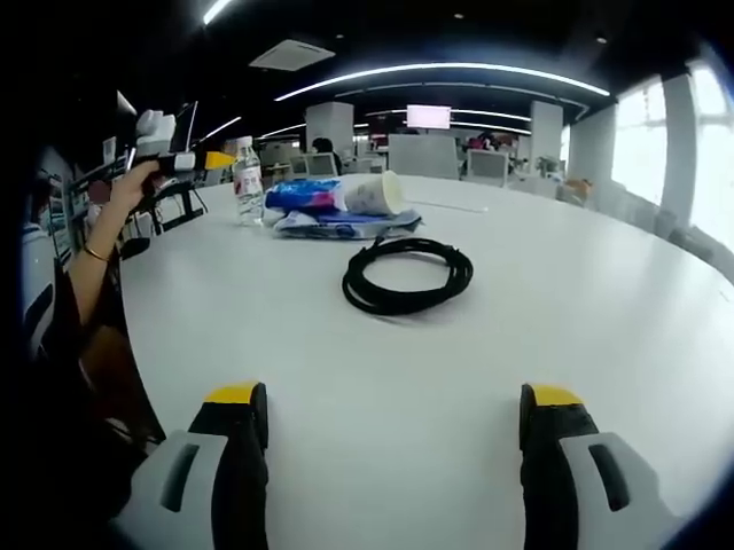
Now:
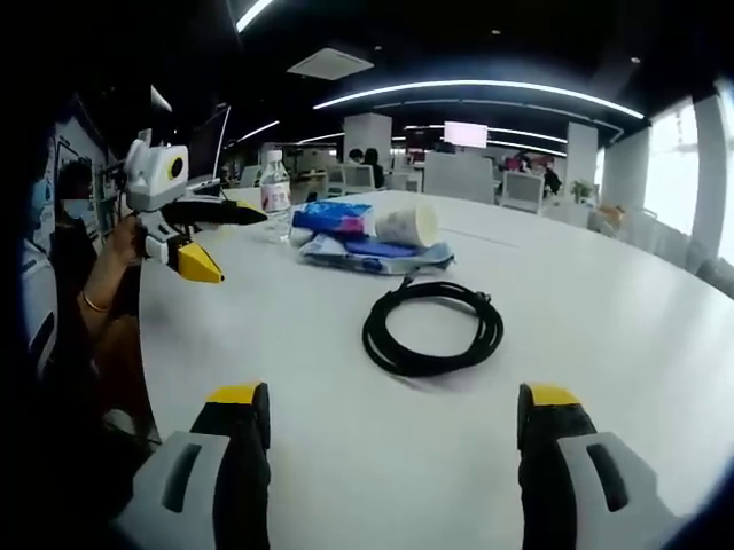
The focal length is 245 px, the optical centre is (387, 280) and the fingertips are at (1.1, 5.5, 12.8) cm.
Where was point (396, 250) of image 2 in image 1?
[366, 218]
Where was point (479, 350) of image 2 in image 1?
[453, 286]
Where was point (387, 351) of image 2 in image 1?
[365, 294]
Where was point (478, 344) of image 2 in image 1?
[452, 282]
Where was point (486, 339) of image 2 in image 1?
[459, 278]
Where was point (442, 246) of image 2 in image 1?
[409, 212]
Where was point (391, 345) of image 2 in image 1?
[370, 288]
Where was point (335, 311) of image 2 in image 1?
[314, 271]
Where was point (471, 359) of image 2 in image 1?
[447, 294]
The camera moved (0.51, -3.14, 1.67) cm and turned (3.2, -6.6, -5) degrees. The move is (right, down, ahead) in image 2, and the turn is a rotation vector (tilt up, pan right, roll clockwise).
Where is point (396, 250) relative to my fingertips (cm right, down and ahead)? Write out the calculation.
In image 1: (366, 218)
Lens distortion: too large to triangulate
Depth ~ 35.1 cm
Right of the camera = (x - centre x) * depth / focal length = (396 - 387) * 35.1 / 245 = 1.3 cm
Down from the camera = (y - centre y) * depth / focal length = (250 - 280) * 35.1 / 245 = -4.3 cm
Offset = (right, down, depth) - fingertips = (1.3, -4.3, 35.1) - (1.1, 5.5, 12.8) = (0.2, -9.8, 22.3) cm
Would the fingertips close on that exact spot? no
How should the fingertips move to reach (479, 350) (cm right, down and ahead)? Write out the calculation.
In image 1: (453, 286)
Lens distortion: too large to triangulate
Depth ~ 16.4 cm
Right of the camera ~ 6.7 cm
Down from the camera ~ 5.1 cm
Offset = (right, down, depth) - fingertips = (6.7, 5.1, 16.4) - (1.1, 5.5, 12.8) = (5.6, -0.4, 3.6) cm
Would the fingertips close on that exact spot? no
